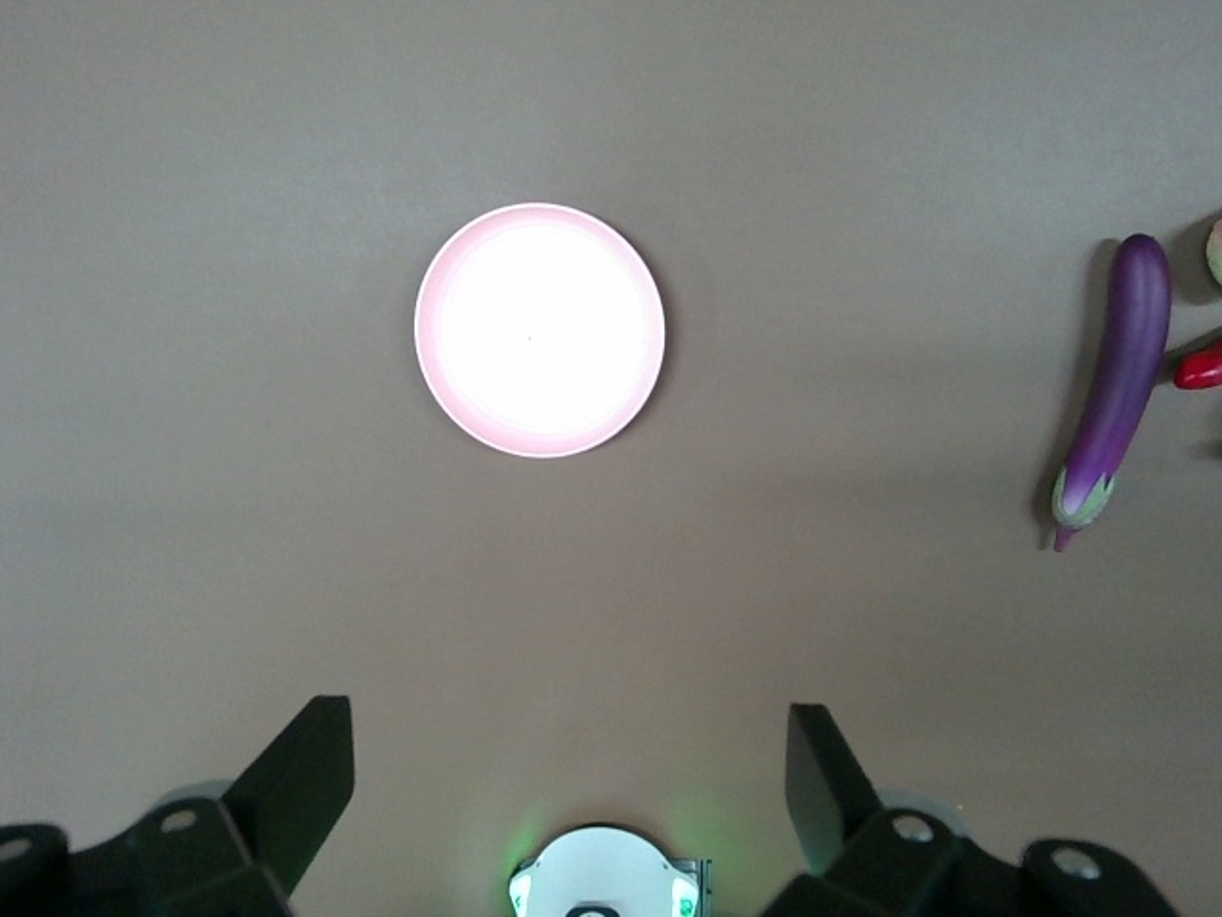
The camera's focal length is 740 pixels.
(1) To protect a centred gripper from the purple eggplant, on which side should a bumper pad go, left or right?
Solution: right
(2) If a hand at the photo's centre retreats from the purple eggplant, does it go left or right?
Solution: left
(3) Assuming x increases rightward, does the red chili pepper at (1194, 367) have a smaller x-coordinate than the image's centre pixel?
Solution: no
